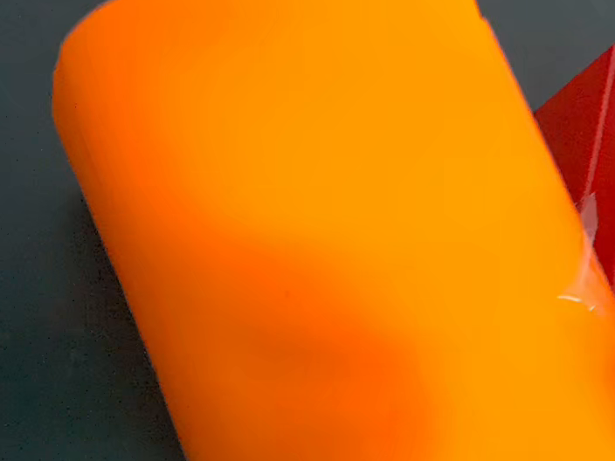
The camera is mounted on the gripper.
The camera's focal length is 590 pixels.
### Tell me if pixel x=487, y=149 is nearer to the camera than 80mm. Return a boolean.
False

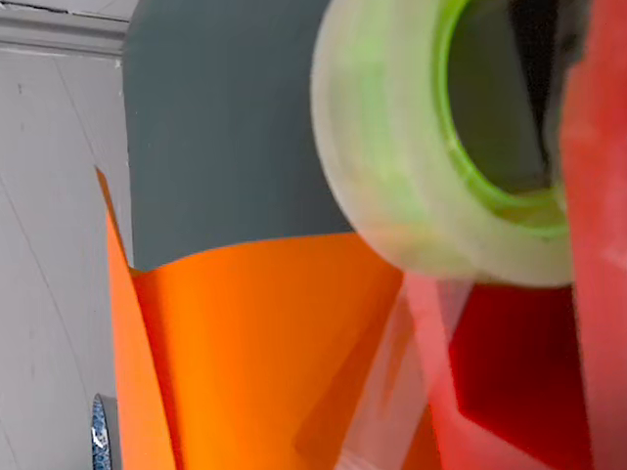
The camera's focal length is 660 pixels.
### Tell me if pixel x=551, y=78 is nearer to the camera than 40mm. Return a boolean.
False

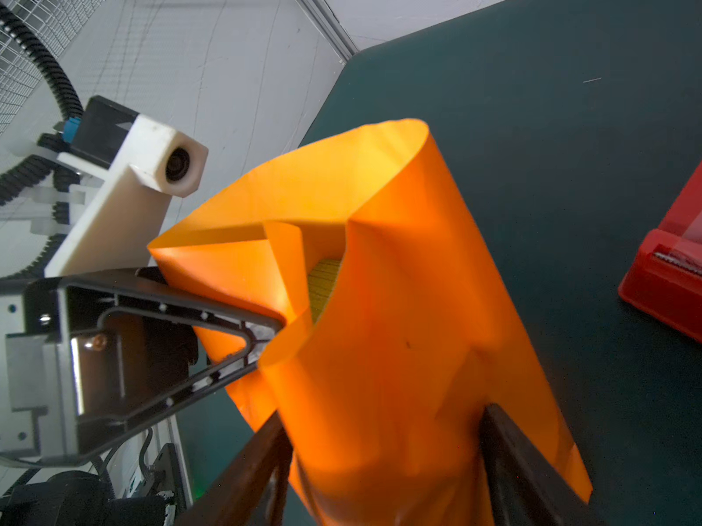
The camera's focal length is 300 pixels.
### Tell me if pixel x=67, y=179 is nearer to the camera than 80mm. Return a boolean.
False

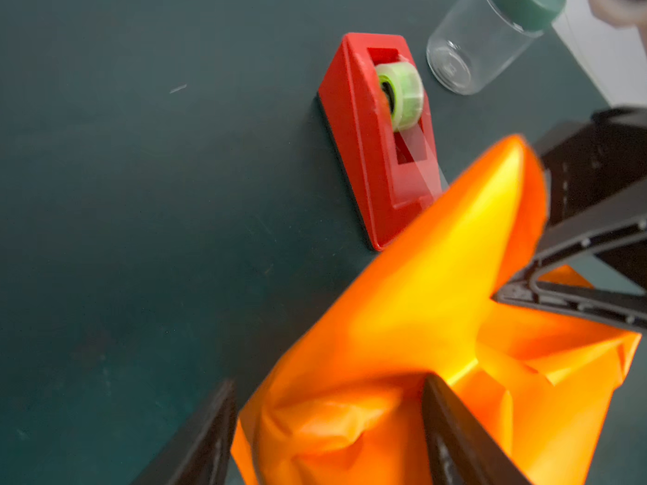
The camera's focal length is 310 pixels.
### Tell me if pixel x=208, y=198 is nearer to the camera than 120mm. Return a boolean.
False

